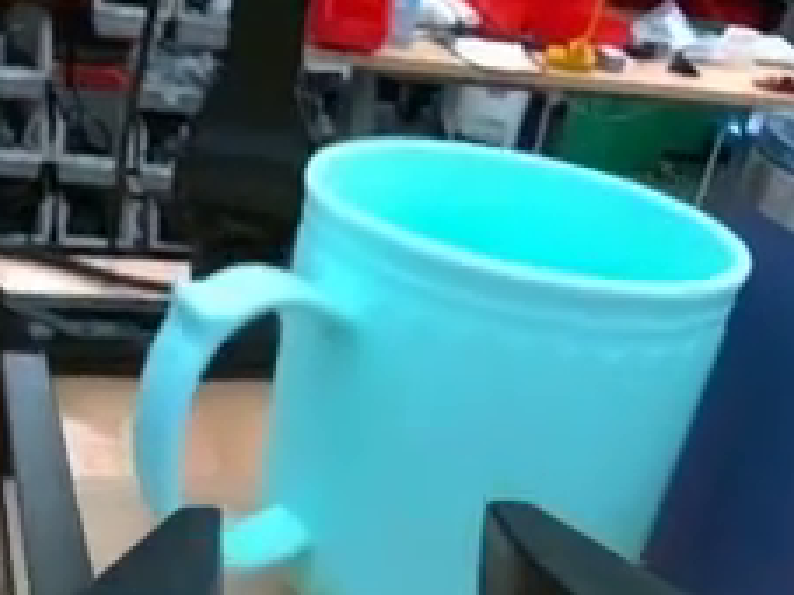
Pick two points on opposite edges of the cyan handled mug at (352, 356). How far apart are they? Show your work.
Actual span ≈ 9.8 cm
Edges: (180, 291), (667, 476)
Span in pixels = √((667 − 180)² + (476 − 291)²) = 521 px
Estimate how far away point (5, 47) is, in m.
2.136
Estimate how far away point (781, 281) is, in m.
0.233
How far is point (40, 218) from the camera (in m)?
2.254
